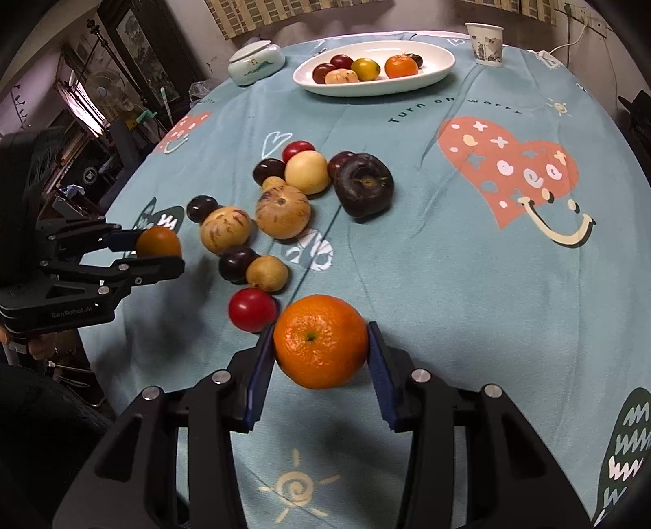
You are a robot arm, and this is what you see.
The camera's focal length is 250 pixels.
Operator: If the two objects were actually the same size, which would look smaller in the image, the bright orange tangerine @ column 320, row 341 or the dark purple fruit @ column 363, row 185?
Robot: the dark purple fruit
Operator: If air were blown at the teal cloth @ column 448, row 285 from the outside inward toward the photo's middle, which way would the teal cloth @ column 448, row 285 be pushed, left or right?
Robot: left
